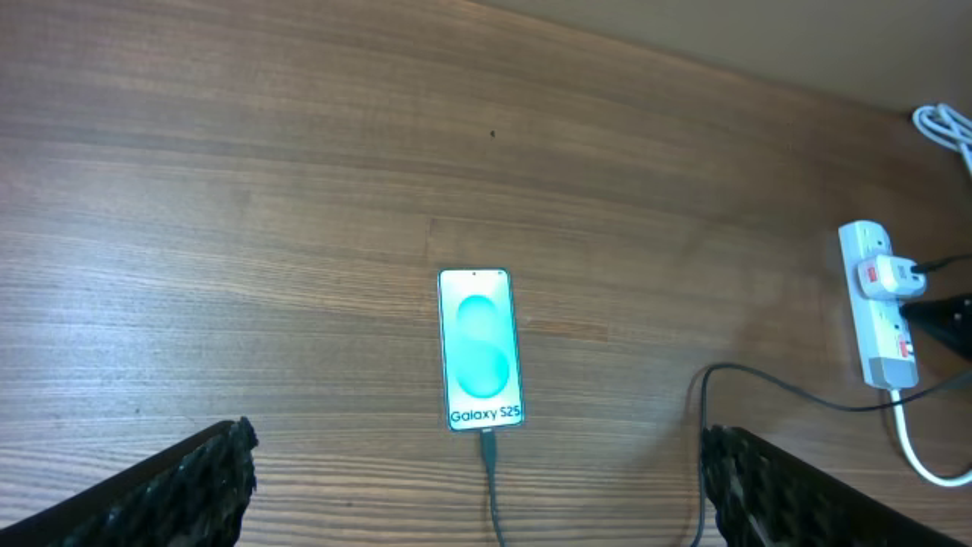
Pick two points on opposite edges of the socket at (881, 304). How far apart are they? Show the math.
True span ≈ 5.3 cm
Endpoints: (852, 310), (898, 301)
Span in the image = √((898 − 852)² + (310 − 301)²) = 47 px
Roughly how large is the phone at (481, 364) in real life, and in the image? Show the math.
True span ≈ 14.4 cm
Endpoints: (475, 269), (485, 427)
Span in the image = √((485 − 475)² + (427 − 269)²) = 158 px
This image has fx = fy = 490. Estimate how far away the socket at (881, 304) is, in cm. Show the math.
Distance from the camera = focal length × true span / span in the image = 490 × 5.3 / 47 = 55.3 cm
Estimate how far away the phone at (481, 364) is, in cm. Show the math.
Distance from the camera = focal length × true span / span in the image = 490 × 14.4 / 158 = 44.7 cm
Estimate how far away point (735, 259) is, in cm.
57.0
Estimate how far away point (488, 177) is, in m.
0.51
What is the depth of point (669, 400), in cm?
49.4
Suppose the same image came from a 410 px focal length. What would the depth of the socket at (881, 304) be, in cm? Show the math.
Distance from the camera = focal length × true span / span in the image = 410 × 5.3 / 47 = 46.2 cm
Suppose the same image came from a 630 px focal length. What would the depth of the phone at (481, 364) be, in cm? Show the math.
Distance from the camera = focal length × true span / span in the image = 630 × 14.4 / 158 = 57.4 cm
